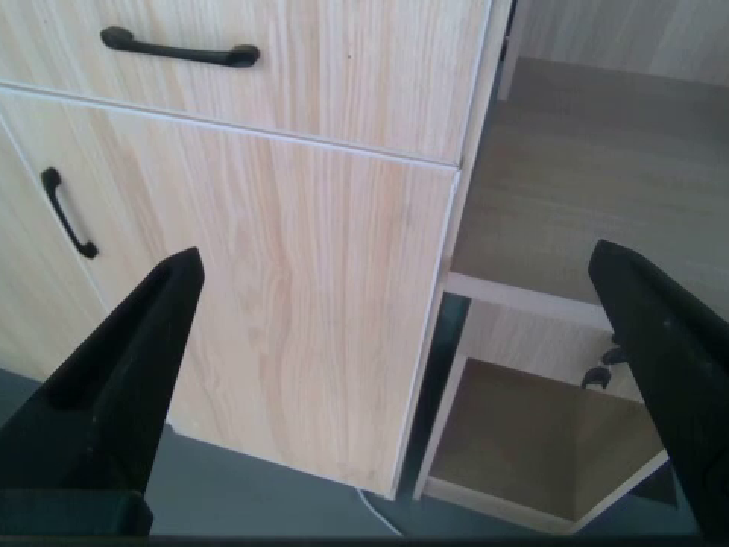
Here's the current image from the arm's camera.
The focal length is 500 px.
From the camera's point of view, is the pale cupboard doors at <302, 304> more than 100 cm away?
No.
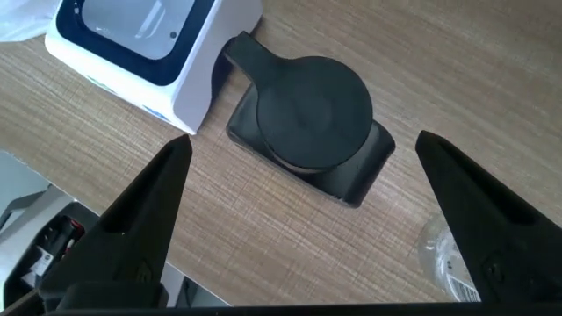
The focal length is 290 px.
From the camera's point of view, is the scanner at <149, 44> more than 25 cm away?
No.
